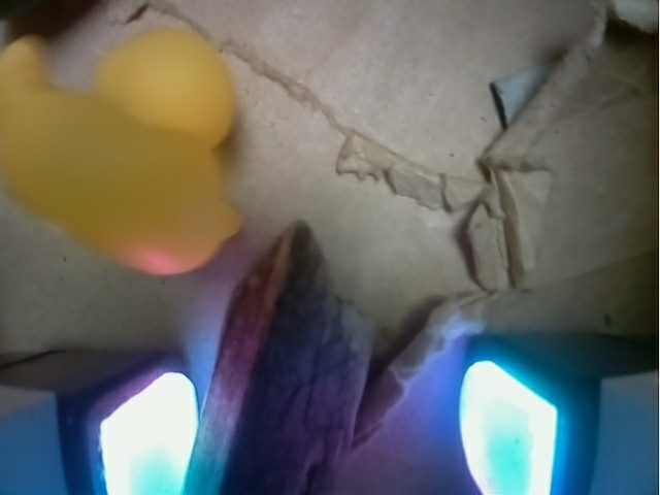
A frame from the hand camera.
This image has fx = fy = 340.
- Give me the depth of the spot at (263, 131).
- It's 0.078 metres away.
- Give the depth of the spot at (288, 129) relative to the camera.
- About 0.077 metres.
- From the spot at (288, 129), how far is the spot at (263, 131)?
- roughly 0.006 metres
